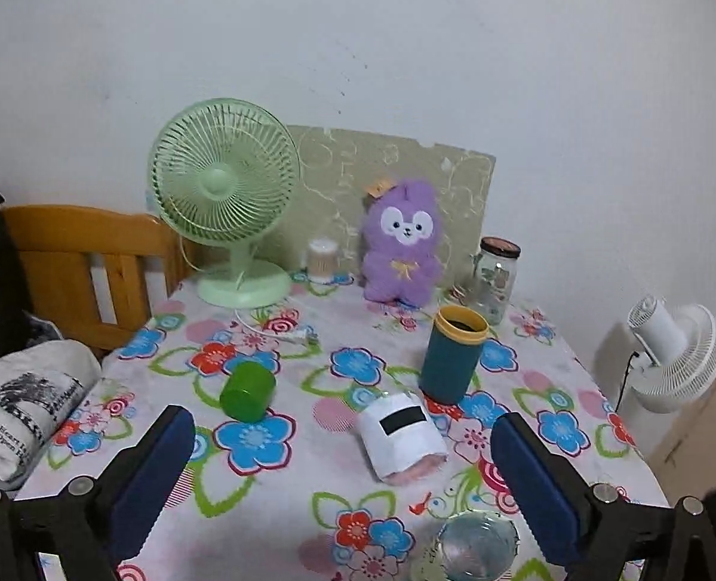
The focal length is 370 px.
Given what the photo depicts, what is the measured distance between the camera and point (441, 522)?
27.7 cm

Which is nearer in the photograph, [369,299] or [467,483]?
[467,483]

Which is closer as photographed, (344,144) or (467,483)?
(467,483)

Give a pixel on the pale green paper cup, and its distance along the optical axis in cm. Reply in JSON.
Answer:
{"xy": [462, 561], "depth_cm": 18.7}

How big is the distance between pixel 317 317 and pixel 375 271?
132mm

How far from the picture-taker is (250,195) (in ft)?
1.543

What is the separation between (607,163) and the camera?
2.112ft

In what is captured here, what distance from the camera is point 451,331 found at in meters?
0.387

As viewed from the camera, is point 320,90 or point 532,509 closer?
point 532,509

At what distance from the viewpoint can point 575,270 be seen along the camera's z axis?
2.453 ft

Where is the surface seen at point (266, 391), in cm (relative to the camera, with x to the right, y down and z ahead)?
(-9.5, 10.5, 36.6)

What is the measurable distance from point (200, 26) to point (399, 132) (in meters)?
0.440

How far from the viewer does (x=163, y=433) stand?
0.286 feet

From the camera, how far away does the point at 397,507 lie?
0.954 feet

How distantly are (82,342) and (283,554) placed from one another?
33.99 inches

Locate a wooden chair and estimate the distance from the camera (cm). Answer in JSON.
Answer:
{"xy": [79, 265], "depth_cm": 68.0}

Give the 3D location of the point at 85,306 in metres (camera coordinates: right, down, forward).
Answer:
(-0.674, 0.033, 0.729)

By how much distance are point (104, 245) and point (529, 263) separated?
93.1cm

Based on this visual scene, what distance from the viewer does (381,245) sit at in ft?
2.073
